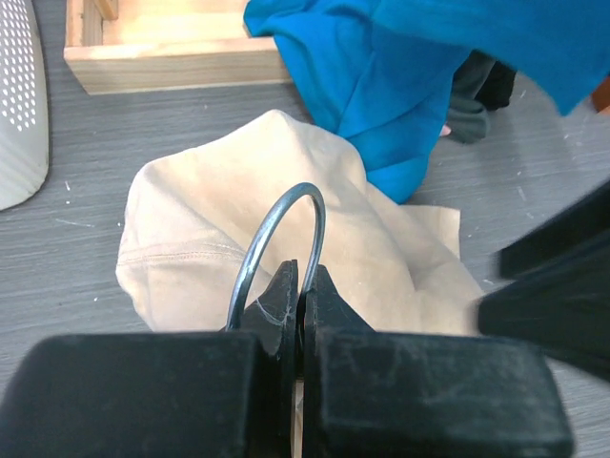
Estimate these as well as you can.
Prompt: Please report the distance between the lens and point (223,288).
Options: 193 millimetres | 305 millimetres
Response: 193 millimetres

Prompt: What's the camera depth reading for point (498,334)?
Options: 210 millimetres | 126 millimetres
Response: 126 millimetres

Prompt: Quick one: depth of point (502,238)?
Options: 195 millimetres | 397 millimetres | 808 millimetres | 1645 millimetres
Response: 397 millimetres

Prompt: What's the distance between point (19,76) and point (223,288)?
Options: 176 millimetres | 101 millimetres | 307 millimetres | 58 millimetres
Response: 307 millimetres

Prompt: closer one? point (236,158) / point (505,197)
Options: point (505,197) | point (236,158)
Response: point (236,158)

